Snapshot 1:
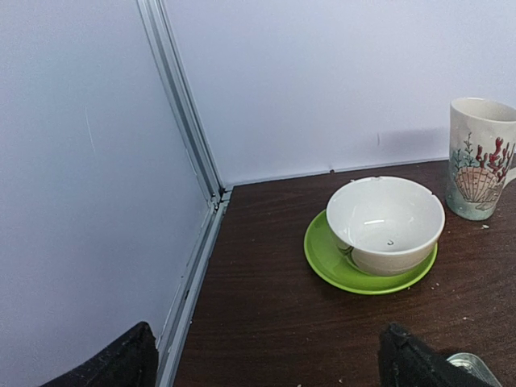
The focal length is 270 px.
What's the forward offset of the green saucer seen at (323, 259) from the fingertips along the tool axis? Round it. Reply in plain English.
0.17 metres from the fingertips.

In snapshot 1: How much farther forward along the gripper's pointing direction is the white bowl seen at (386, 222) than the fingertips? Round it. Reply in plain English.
I'd say 0.19 metres.

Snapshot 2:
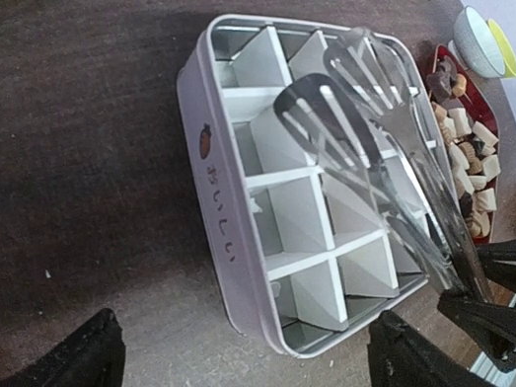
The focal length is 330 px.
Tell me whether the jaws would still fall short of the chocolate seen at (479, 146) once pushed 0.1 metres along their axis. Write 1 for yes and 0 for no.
1

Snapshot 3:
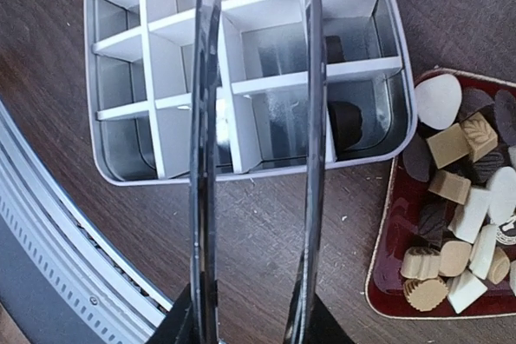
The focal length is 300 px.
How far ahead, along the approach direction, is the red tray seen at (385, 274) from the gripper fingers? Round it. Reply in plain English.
Still 0.06 metres.

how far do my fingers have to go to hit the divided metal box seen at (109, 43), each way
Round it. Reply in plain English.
0.09 metres to the left, 0.07 metres up and 0.11 metres forward, gripper frame.

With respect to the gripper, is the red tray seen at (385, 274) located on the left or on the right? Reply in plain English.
It's right for the red tray seen at (385, 274).

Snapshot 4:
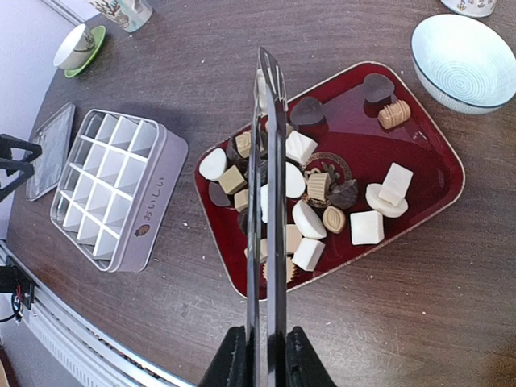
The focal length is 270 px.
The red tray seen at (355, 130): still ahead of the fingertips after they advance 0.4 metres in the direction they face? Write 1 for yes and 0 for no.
0

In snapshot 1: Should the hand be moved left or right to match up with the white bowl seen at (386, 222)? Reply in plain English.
From what I can see, right.

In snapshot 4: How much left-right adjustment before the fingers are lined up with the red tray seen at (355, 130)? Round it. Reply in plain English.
It comes to 0.09 metres to the right.

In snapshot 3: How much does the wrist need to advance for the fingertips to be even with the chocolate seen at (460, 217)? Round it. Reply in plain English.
Close to 0.05 metres.

